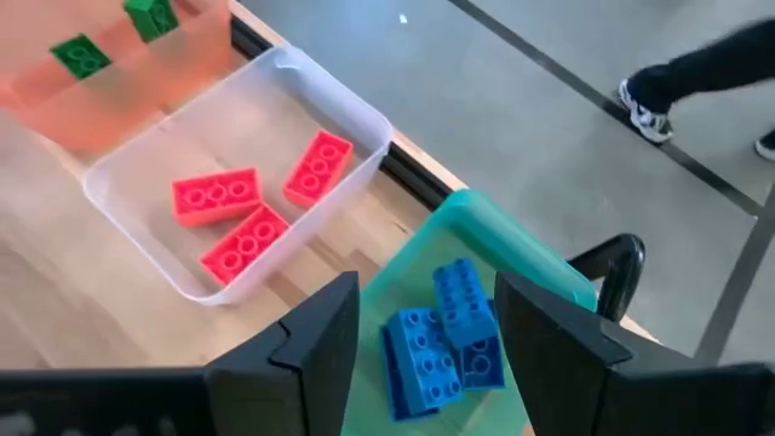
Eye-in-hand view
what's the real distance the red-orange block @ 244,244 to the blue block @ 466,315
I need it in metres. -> 0.17 meters
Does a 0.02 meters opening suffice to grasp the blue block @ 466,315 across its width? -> no
